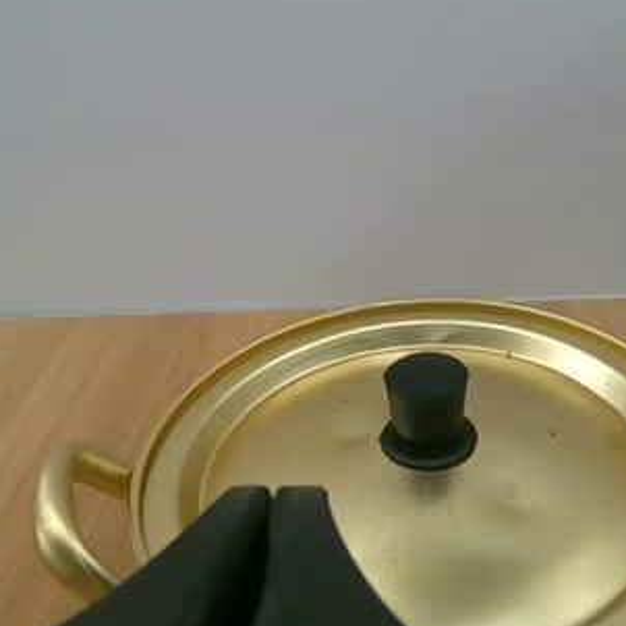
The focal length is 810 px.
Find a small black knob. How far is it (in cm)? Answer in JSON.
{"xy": [428, 432], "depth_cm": 21.6}
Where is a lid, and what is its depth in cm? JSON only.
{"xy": [529, 484], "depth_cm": 21.6}
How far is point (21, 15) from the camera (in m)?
0.373
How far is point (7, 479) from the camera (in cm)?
34.6
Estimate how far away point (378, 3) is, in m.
0.361
